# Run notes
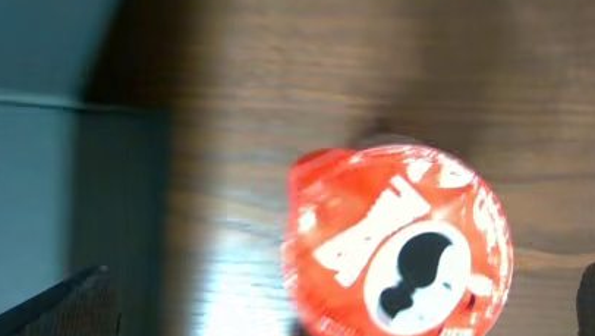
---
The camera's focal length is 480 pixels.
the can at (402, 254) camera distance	5.7 in
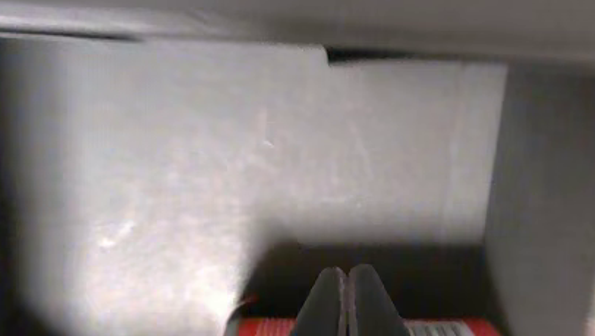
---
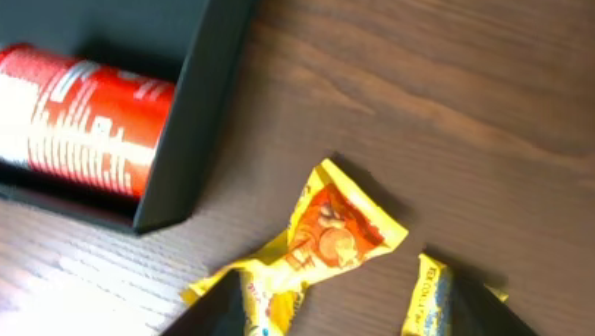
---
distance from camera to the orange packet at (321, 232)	10.3 in
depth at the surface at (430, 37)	11.9 in
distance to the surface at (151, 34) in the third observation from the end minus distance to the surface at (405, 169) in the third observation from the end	4.5 in
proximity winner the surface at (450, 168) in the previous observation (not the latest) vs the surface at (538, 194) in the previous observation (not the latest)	the surface at (538, 194) in the previous observation (not the latest)
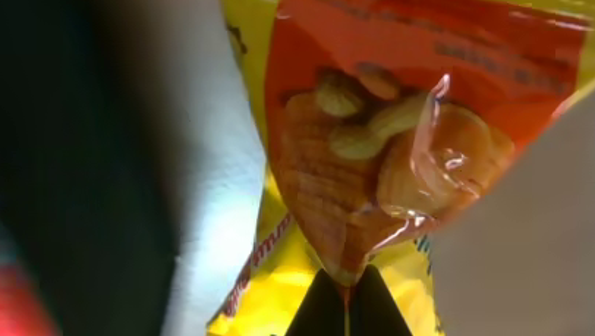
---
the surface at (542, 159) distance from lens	7.4 in
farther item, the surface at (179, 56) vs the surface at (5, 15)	the surface at (179, 56)
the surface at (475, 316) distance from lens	9.0 in
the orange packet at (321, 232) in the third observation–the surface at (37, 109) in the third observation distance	6.1 in
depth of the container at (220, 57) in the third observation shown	10.6 in
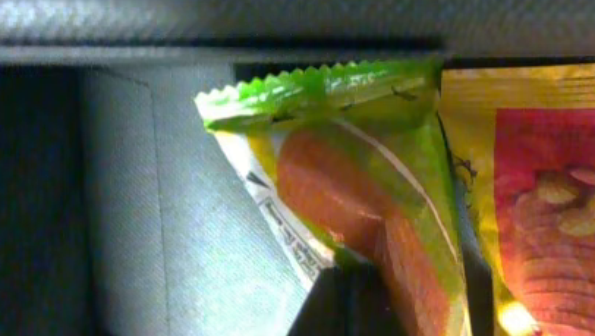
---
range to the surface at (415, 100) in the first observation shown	9.4 in
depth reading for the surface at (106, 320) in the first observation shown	3.8 in
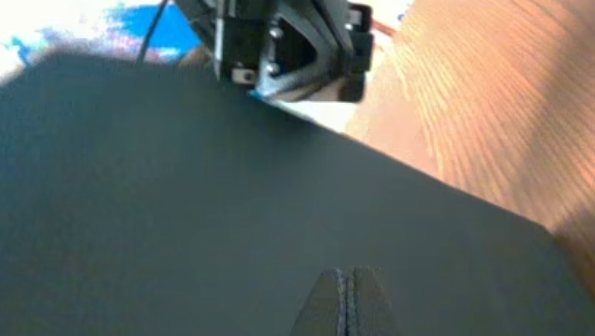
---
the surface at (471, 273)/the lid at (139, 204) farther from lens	the surface at (471, 273)
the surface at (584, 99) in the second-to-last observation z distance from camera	3.5 in
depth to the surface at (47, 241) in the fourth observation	4.5 in
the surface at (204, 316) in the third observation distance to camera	3.0 in
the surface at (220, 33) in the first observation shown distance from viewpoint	9.9 in
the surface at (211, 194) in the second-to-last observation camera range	5.1 in
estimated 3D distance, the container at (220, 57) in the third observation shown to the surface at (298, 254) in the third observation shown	4.6 in
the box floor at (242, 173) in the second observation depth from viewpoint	7.6 in
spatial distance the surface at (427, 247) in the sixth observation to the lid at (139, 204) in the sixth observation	5.6 in
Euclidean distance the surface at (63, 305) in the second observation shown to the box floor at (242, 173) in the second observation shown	3.7 in
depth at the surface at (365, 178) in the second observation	7.6 in
